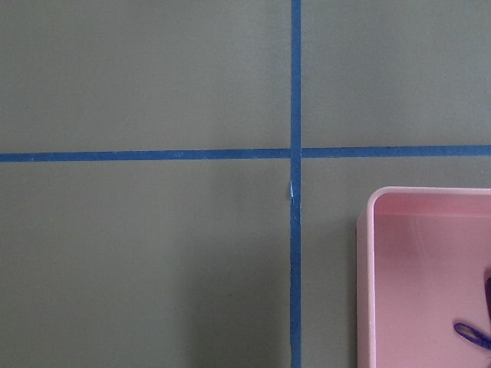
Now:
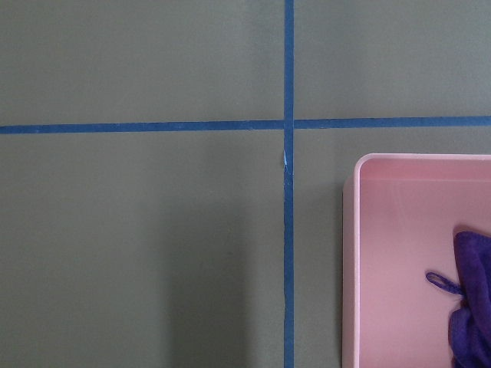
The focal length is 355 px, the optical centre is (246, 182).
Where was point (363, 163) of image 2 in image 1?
[378, 197]
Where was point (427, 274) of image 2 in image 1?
[455, 324]
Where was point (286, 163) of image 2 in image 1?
[293, 195]
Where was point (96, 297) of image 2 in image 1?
[83, 341]
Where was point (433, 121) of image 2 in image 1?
[457, 150]
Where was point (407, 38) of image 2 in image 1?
[424, 61]
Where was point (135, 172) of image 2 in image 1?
[130, 203]
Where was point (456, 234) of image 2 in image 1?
[487, 278]
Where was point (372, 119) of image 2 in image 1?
[387, 147]
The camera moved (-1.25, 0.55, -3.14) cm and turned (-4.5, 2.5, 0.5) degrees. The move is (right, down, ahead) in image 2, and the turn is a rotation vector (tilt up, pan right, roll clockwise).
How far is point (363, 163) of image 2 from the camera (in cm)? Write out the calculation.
Same point in image 1: (378, 197)
Lens distortion: small
With the camera's turn undone = (378, 197) rotated by (4.5, -2.5, -0.5) degrees = (361, 168)
Shift in y = 168 - 163 = 5 px, too small to triangulate
Depth ~ 27.6 cm
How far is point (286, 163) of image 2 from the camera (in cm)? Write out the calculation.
Same point in image 1: (293, 195)
Lens distortion: small
With the camera's turn undone = (293, 195) rotated by (4.5, -2.5, -0.5) degrees = (277, 167)
Shift in x = 277 - 286 = -9 px, too small to triangulate
Depth ~ 37.8 cm
